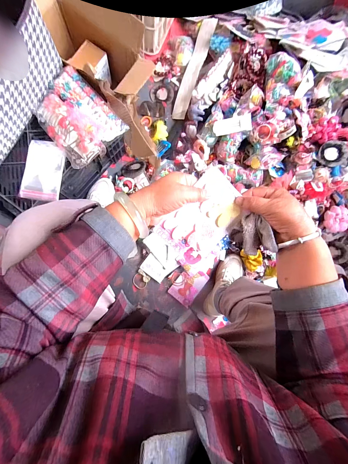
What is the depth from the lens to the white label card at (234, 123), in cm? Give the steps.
Edges: (212, 128), (251, 121)
Actual size parallel to the image plane ≈ 14.2 cm
Apparent size = √((251 − 212)² + (128 − 121)²) = 40 px
Focal length ≈ 210 px
Depth = focal length × actual size ÷ apparent size = 210 × 14.2 ÷ 40 = 74.5 cm
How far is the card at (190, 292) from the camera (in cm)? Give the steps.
Edges: (207, 275), (184, 306)
Actual size parallel to the image plane ≈ 14.3 cm
Apparent size = √((207 − 184)² + (306 − 275)²) = 39 px
Depth = focal length × actual size ÷ apparent size = 210 × 14.3 ÷ 39 = 77.0 cm
